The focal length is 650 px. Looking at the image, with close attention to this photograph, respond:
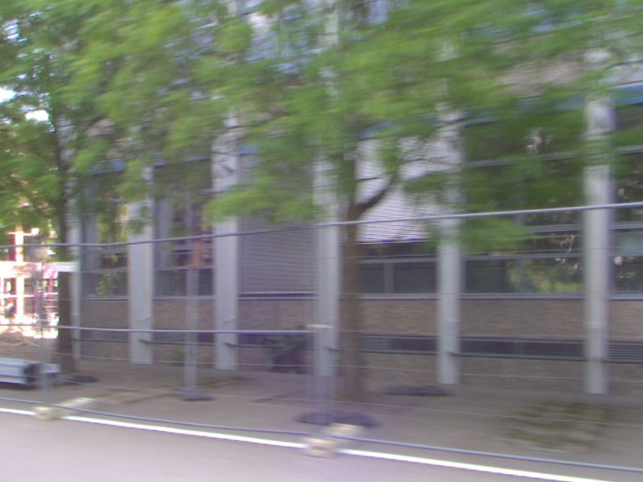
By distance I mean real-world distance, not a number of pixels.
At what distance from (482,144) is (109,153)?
468 centimetres

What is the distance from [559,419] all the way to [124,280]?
43.4 feet

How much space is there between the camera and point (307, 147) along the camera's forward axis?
19.8ft

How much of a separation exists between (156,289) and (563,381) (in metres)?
10.1

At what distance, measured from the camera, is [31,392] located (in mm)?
9107

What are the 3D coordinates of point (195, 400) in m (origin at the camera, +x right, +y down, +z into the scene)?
(-1.65, 2.01, 8.36)

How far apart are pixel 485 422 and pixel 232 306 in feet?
31.9

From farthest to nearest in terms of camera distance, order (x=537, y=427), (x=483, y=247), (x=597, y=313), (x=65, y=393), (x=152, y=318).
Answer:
(x=152, y=318) → (x=597, y=313) → (x=65, y=393) → (x=537, y=427) → (x=483, y=247)

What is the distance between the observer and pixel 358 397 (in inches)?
341

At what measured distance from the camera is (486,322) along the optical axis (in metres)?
13.6

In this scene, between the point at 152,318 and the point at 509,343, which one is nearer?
the point at 509,343

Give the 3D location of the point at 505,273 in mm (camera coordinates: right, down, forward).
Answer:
(3665, 654, 13719)

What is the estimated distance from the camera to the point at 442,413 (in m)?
8.05

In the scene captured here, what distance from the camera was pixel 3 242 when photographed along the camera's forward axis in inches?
347

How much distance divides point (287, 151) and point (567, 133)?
2.71 m

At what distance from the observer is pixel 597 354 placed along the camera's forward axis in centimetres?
1228

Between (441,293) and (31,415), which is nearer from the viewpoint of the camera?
(31,415)

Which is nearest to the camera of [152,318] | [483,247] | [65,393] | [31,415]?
[483,247]

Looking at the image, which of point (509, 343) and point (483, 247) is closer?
point (483, 247)

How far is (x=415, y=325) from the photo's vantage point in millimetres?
14236

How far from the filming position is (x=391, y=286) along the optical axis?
14.7 m

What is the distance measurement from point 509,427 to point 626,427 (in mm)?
1305

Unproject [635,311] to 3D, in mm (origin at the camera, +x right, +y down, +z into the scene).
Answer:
(5683, 1276, 12598)
